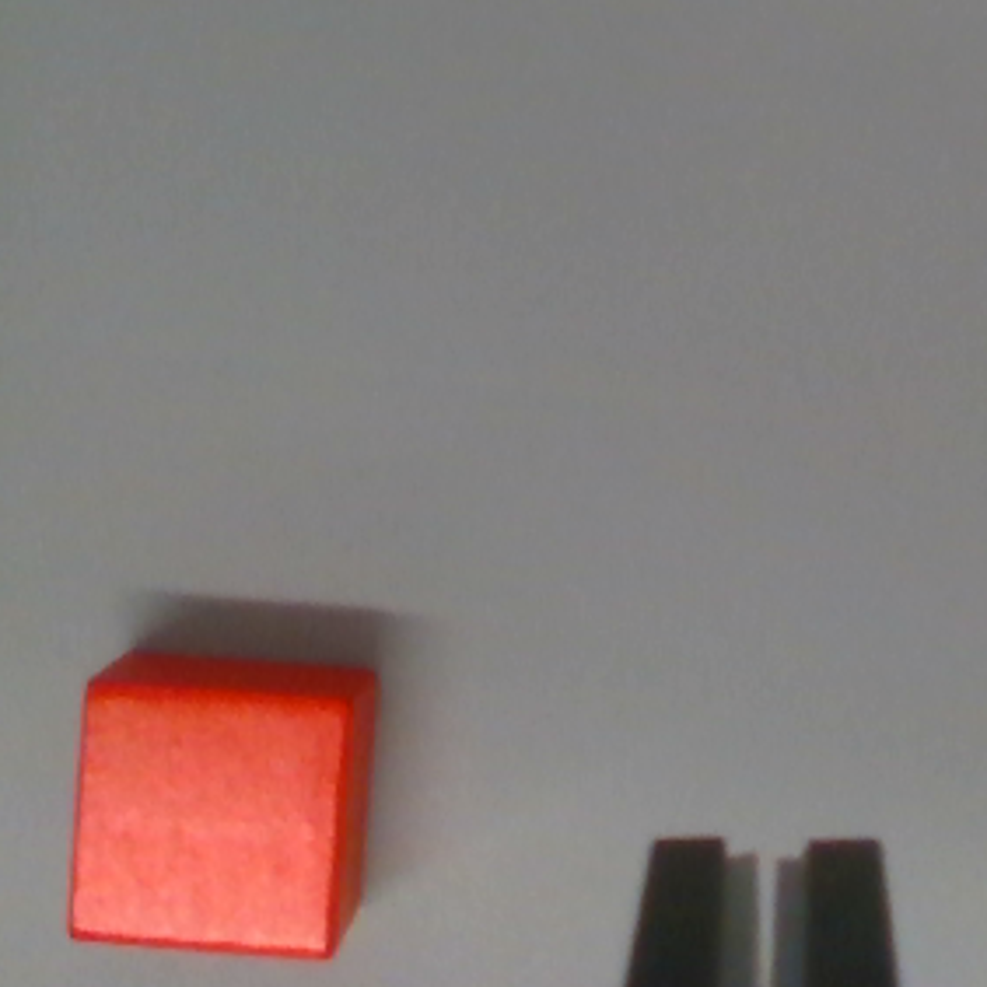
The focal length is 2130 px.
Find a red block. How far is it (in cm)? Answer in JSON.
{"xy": [225, 768], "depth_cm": 35.6}
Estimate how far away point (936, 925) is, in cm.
37.4
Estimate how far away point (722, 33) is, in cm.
37.0
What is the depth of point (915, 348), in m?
0.371
